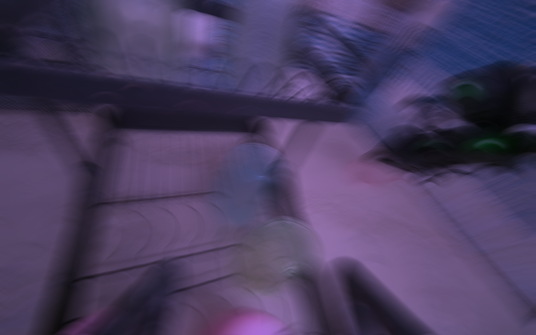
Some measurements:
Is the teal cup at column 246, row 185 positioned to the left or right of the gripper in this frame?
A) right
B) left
B
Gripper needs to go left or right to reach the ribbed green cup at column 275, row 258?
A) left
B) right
B
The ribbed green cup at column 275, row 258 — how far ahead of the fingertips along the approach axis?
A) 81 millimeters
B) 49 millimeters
A
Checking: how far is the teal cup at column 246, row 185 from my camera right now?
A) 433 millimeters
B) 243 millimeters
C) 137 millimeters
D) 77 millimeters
B
